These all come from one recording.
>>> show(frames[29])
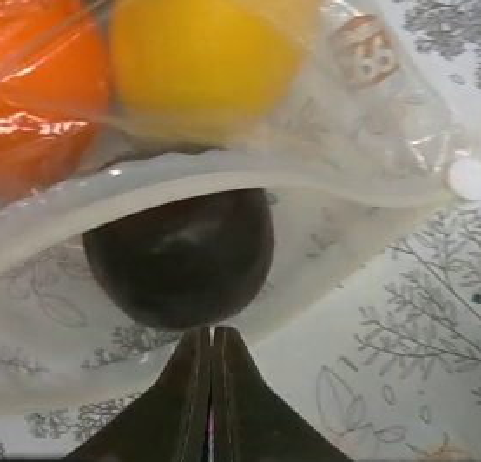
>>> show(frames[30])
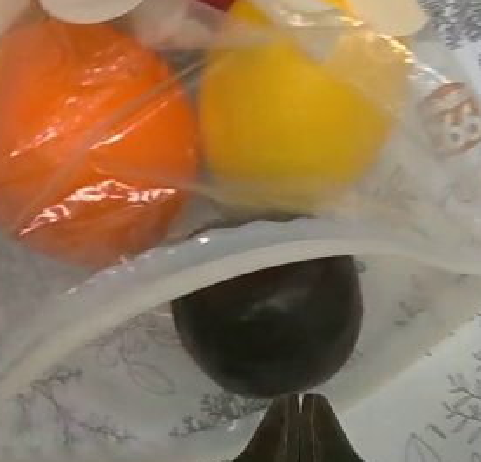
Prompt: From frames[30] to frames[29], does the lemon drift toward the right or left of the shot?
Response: Left

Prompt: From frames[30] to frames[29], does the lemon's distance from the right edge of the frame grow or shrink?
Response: Grow

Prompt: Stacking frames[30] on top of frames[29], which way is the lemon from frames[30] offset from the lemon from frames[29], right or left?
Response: Right

